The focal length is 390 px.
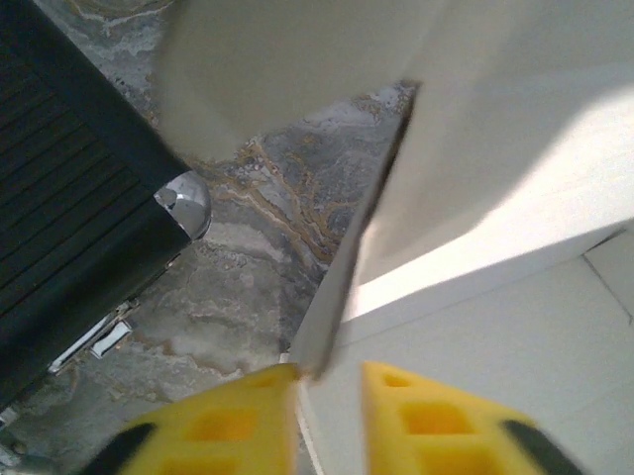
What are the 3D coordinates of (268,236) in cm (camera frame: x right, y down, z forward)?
(-2.4, -0.1, 17.9)

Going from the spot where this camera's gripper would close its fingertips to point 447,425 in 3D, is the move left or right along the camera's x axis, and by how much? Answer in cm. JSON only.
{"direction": "right", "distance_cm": 2.1}

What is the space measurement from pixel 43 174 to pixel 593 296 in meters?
0.251

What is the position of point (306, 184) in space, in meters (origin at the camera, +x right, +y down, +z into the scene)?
(-0.007, -0.026, 0.188)

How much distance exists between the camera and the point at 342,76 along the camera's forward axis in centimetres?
20.0

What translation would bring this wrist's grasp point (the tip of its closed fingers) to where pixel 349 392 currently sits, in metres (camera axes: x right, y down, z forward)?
(0.011, 0.033, 0.078)

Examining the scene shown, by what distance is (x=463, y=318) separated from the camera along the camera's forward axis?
19.0cm

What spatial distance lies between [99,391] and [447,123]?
201mm

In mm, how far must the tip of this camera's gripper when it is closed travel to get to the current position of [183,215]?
59

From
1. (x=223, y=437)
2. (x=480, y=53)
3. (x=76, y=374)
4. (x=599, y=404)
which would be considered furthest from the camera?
(x=480, y=53)

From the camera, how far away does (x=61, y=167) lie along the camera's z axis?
9.8cm

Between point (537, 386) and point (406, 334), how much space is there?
0.229ft

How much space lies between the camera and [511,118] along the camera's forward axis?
20.4cm

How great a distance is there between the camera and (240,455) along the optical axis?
5.6 cm

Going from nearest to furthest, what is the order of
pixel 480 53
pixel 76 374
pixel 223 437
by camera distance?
pixel 223 437, pixel 76 374, pixel 480 53

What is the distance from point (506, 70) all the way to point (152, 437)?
0.234 metres

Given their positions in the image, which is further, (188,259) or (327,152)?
(327,152)

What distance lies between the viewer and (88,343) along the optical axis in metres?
0.114

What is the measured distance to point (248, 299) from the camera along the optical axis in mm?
173

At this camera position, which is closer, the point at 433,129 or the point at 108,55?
the point at 108,55

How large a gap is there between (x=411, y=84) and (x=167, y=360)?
0.605 feet

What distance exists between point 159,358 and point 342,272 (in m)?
0.086

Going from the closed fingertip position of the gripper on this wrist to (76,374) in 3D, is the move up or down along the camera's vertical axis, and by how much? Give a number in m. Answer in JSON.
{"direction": "down", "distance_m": 0.018}

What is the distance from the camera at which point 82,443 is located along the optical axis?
5.81 inches

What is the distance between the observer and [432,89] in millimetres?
208

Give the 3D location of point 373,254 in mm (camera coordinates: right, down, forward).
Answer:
(24, 8, 180)

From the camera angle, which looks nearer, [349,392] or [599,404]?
[349,392]
